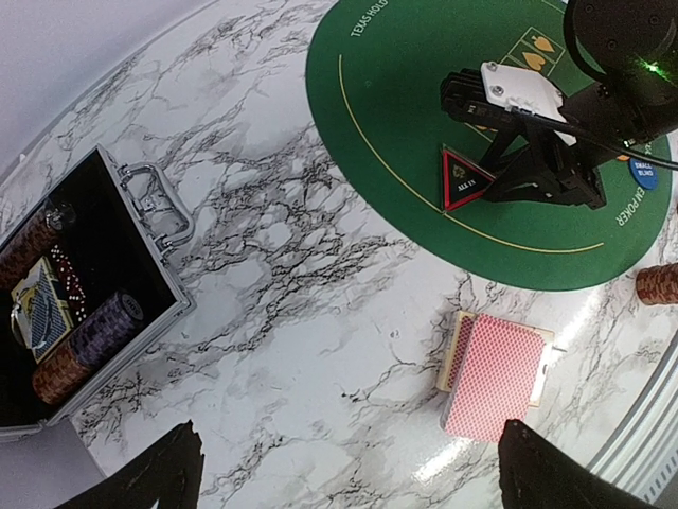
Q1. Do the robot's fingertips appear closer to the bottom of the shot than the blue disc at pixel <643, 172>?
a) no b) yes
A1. b

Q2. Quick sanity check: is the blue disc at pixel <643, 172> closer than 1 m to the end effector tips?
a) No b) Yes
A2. b

